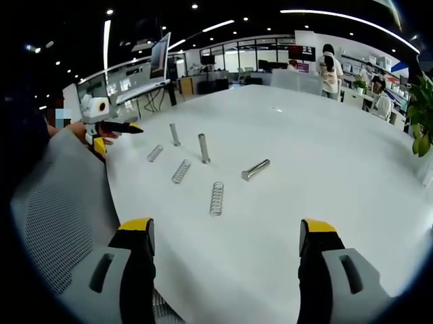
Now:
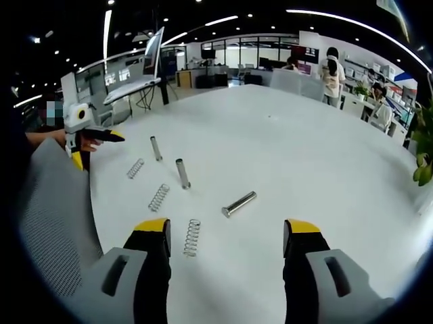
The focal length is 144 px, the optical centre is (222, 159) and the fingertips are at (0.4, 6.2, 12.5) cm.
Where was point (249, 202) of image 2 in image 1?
[265, 168]
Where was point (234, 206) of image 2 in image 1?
[252, 170]
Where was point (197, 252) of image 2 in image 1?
[222, 210]
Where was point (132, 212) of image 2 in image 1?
[155, 187]
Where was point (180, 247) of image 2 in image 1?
[207, 208]
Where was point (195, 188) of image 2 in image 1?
[214, 162]
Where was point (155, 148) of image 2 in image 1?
[174, 134]
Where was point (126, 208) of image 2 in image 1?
[149, 184]
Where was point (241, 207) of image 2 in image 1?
[258, 171]
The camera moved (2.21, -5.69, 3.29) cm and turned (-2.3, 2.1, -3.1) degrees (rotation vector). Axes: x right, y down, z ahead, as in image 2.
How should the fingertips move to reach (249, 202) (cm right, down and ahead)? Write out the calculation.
In image 1: (265, 168)
Lens distortion: small
With the camera's turn undone = (265, 168) rotated by (2.3, -2.1, 3.1) degrees = (259, 164)
Shift in y = 164 - 202 = -38 px
Pixels from centre = 164 - 159 = 5 px
Depth = (focal length · move down - pixels from centre · move ahead) / shift = (144 · (-5.69) - 5 · 3.29) / (-38) = (-819.36 - 16.45) / (-38) = -835.81 / (-38) = 22.0 cm
Right of the camera ≈ 4.4 cm
Down from the camera ≈ 7.1 cm
From the fingertips = (right, down, depth) - fingertips = (4.4, 7.1, 22.0) - (0.4, 6.2, 12.5) = (4.0, 0.9, 9.5) cm
Would the fingertips close on that exact spot? no
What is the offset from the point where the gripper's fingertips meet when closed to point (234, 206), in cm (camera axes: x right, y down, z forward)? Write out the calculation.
In image 1: (252, 170)
Lens distortion: small
With the camera's turn undone = (252, 170) rotated by (2.3, -2.1, 3.1) degrees = (246, 166)
Shift in y = 166 - 206 = -40 px
Pixels from centre = 166 - 159 = 7 px
Depth = (focal length · move down - pixels from centre · move ahead) / shift = (144 · (-5.69) - 7 · 3.29) / (-40) = (-819.36 - 23.03) / (-40) = -842.39 / (-40) = 21.1 cm
Right of the camera ≈ 1.8 cm
Down from the camera ≈ 7.2 cm
From the fingertips = (right, down, depth) - fingertips = (1.8, 7.2, 21.1) - (0.4, 6.2, 12.5) = (1.4, 1.0, 8.6) cm
Would the fingertips close on that exact spot? no
